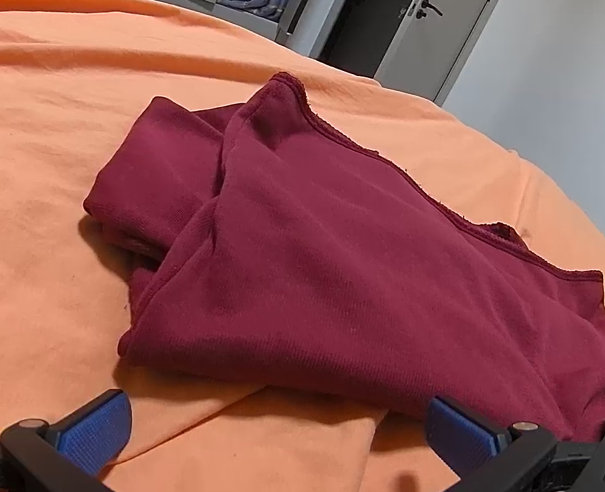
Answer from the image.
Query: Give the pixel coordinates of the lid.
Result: not found
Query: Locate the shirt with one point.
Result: (356,279)
